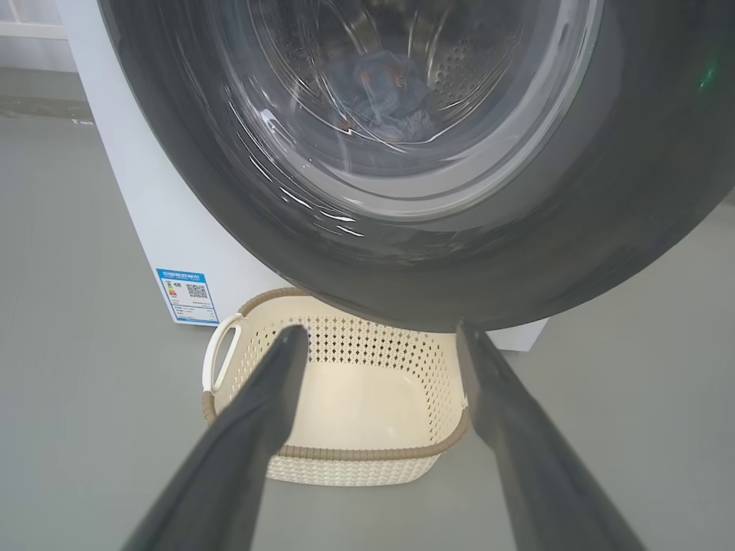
- Does this frame include the blue label sticker?
- yes
- Where in the image do you see the basket, and how far from the camera (in inches)? (Use "None" if it's out of view.)
- x=362, y=398, 21.7 inches
- What's the depth to point x=78, y=526? I need it in inches.
- about 16.0 inches
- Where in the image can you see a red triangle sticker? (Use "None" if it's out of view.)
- None
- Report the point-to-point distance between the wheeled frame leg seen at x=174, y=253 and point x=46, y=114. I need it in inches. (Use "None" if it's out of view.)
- None
